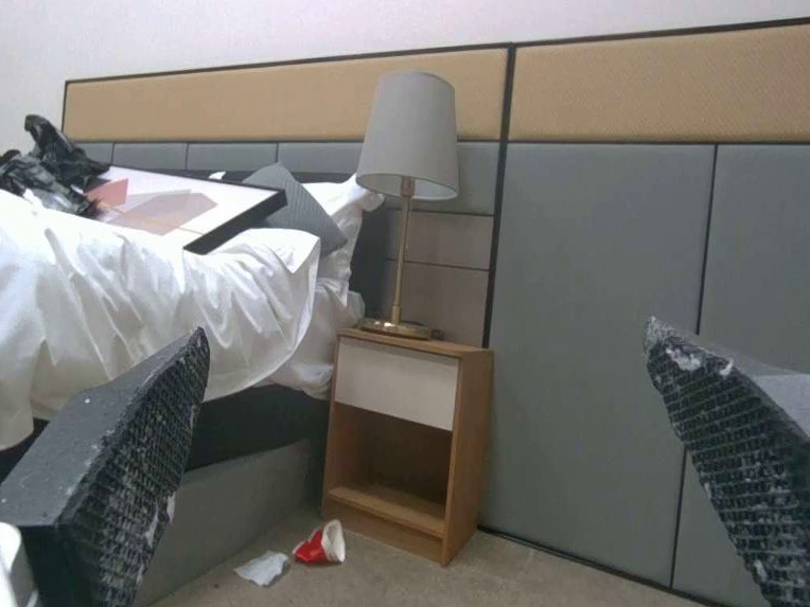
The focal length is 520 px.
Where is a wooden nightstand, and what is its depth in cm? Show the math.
Pixel: (408, 411)
Edge pixels: (328, 440), (484, 455)
Apparent size = sqrt((484 - 328)^2 + (455 - 440)^2) = 157 px
True size ≈ 46.6 cm
Depth = focal length * true size / apparent size = 520 * 46.6 / 157 = 154.3 cm
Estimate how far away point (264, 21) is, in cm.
210.3
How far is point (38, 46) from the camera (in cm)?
258.4
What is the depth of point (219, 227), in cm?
122.8
